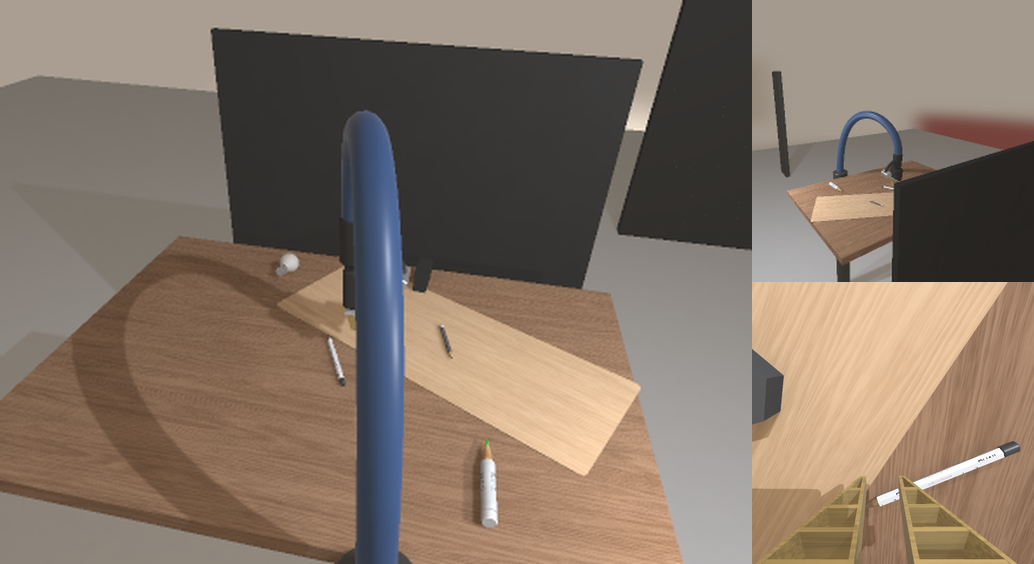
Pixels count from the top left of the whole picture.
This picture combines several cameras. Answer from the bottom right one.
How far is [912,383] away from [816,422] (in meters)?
0.066

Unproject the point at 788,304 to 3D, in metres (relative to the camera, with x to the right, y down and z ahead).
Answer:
(-0.055, -0.062, 0.091)

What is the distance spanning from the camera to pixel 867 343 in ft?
0.338

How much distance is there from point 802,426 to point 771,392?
1.17 inches

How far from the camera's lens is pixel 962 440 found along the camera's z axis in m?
0.137

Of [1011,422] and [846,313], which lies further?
[1011,422]

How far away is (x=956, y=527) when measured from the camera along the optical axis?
6.4 centimetres

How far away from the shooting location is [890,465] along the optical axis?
0.134 m

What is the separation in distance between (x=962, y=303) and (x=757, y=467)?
164 millimetres

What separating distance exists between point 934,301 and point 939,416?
68 mm

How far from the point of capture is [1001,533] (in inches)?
6.88

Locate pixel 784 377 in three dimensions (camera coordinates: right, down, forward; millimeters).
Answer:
(-64, -27, 101)

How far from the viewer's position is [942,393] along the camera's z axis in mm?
122

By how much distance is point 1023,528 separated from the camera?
177mm

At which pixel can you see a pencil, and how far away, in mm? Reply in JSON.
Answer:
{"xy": [950, 472], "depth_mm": 135}

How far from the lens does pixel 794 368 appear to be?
101 millimetres

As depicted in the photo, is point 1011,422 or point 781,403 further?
point 1011,422
